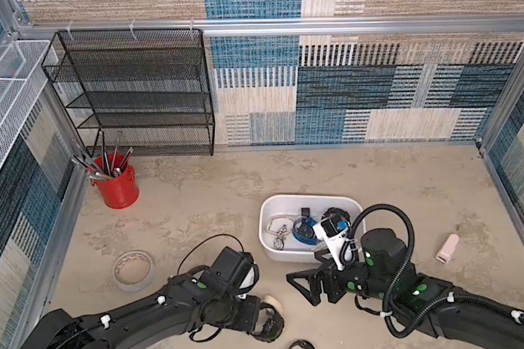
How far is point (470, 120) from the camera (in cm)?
121.7
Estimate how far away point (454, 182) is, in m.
1.152
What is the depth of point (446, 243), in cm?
98.1
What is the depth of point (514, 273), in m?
0.980
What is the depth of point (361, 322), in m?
0.900
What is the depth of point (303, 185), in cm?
114.8
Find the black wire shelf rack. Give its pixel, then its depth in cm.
(162, 102), 115.5 cm
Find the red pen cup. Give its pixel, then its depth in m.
(120, 191), 1.096 m
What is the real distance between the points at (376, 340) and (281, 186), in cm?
45.9
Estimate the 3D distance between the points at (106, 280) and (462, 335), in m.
0.746
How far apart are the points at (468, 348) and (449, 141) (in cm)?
62.7
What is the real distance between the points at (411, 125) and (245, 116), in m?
0.484
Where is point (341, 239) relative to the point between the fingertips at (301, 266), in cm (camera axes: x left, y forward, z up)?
-6.1, -9.2, 6.4
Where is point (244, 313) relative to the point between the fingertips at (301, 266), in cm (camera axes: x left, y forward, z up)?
11.0, -4.0, -8.1
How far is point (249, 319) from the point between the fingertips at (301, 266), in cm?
14.2
